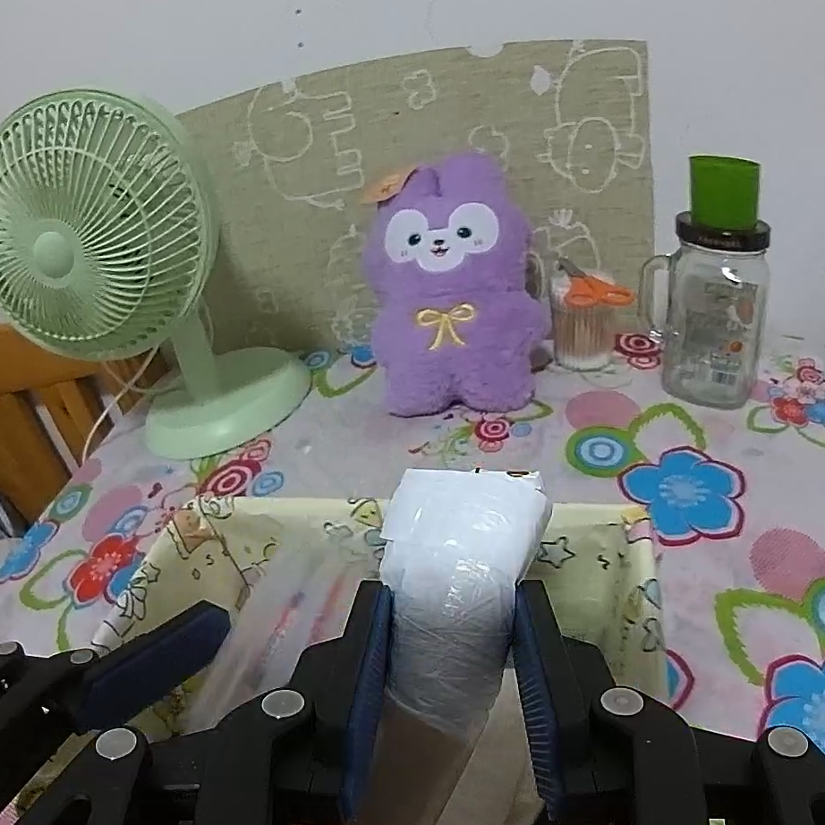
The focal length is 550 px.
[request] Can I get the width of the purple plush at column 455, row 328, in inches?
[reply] Close to 4.7 inches.
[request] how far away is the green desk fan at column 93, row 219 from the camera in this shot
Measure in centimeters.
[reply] About 27.8 centimeters.
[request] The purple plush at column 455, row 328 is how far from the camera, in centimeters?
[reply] The purple plush at column 455, row 328 sits about 40.0 centimeters away.
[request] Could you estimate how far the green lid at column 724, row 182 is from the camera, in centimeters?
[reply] Maybe 30.2 centimeters.
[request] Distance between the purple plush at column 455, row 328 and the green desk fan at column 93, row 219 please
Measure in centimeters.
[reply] Best guess: 27.1 centimeters.
